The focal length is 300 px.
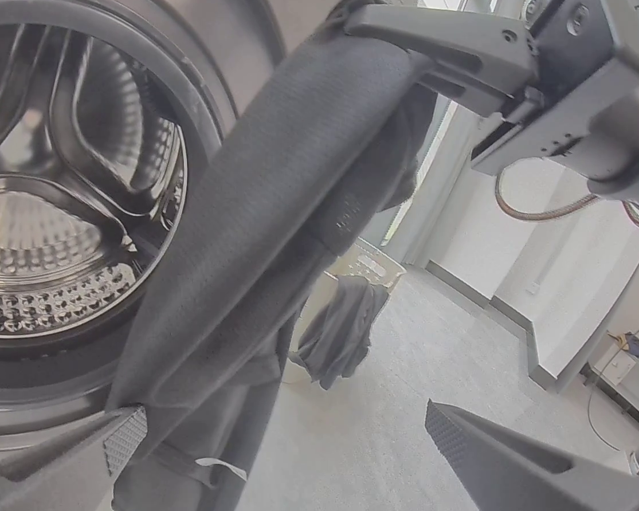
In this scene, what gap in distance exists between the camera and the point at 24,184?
0.288m

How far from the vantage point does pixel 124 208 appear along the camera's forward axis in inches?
17.84

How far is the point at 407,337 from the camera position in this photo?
1274 millimetres

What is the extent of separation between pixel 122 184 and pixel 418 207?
1.861 m

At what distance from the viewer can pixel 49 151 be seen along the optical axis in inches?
11.63

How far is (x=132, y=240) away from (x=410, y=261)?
2006 millimetres

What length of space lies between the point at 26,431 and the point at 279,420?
547 millimetres

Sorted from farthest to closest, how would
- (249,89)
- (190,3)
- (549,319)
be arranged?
(549,319) → (249,89) → (190,3)

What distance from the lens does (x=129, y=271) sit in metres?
0.463

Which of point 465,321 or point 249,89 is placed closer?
point 249,89

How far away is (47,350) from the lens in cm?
21.8

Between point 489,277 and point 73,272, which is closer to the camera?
point 73,272

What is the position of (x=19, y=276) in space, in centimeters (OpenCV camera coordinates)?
(-48.7, 3.5, 33.8)

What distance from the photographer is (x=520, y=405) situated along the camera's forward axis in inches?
45.59

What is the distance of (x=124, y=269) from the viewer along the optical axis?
0.465 metres

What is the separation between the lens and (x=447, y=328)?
1.554 metres

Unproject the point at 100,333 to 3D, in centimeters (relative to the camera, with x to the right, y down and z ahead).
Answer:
(-22.6, 8.3, 25.3)

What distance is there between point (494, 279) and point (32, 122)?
98.62 inches

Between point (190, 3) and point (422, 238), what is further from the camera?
point (422, 238)

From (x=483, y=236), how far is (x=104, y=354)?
2.327m

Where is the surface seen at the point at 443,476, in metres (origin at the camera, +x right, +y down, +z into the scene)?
(0.354, 0.591, 0.667)

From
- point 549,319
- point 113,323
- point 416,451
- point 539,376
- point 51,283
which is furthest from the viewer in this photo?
point 549,319

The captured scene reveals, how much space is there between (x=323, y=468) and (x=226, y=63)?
2.379ft
